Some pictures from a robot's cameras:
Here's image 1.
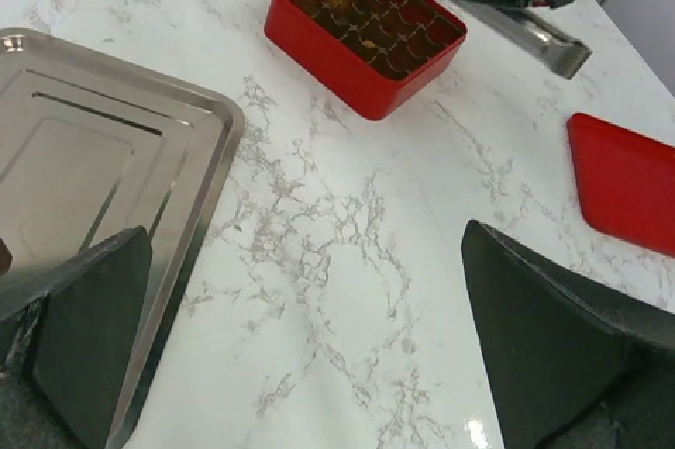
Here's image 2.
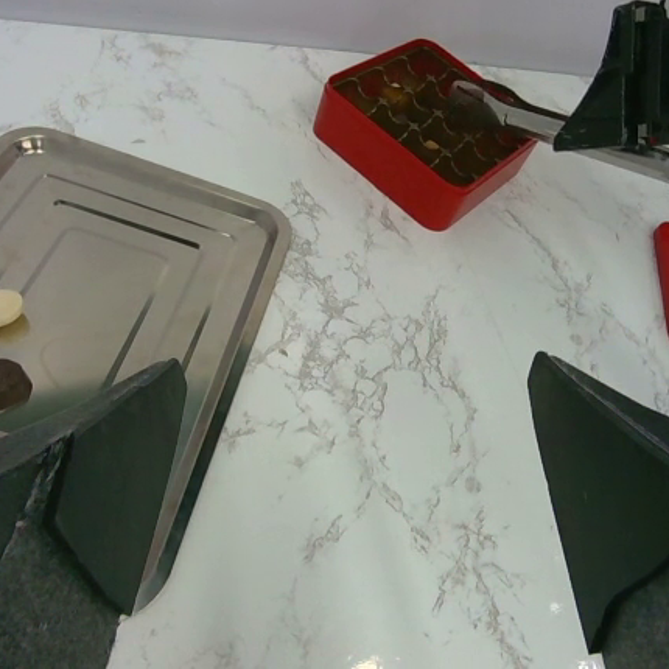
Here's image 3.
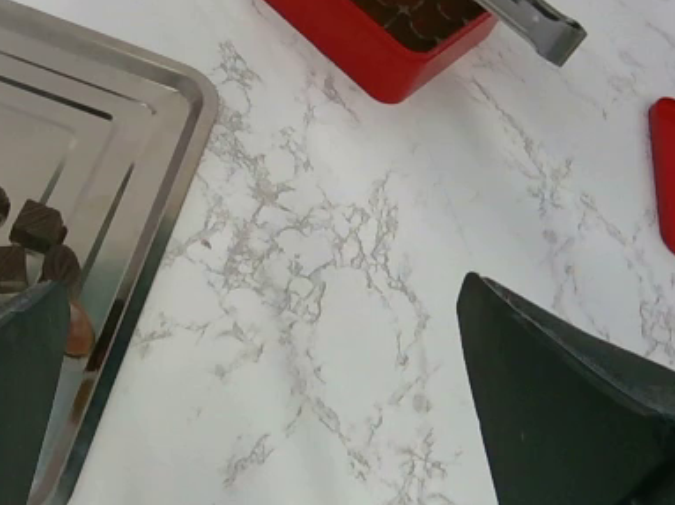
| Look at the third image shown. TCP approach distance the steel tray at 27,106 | 0.290 metres |
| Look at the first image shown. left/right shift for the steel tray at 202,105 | Left 0.105 metres |
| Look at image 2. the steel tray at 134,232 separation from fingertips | 0.406 metres |
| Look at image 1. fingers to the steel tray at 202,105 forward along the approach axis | 0.322 metres |
